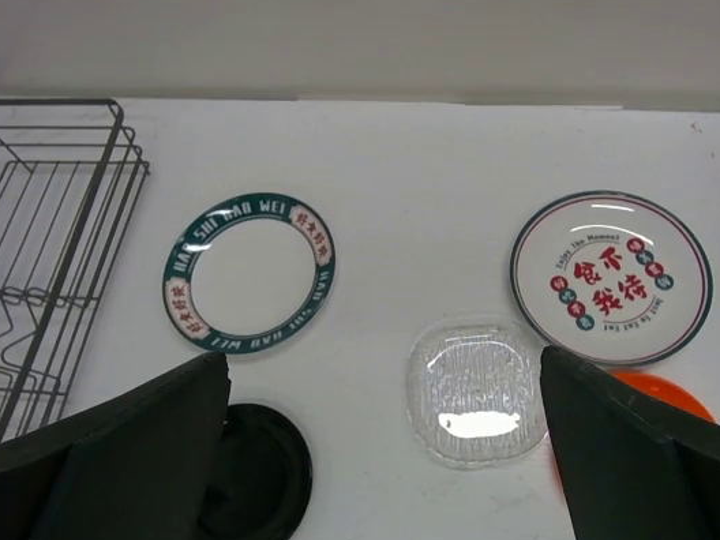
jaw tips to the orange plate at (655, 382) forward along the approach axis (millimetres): 178
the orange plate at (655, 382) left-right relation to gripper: right
